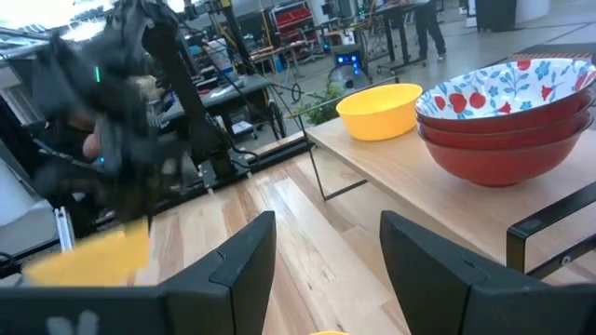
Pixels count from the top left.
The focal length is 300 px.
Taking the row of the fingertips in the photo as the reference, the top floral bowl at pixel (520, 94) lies above it.
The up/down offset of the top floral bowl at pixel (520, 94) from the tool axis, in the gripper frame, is 2.5 centimeters up.
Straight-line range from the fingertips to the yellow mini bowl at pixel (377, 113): 30.2 centimeters.
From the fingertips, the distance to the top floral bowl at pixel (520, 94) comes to 25.6 centimeters.
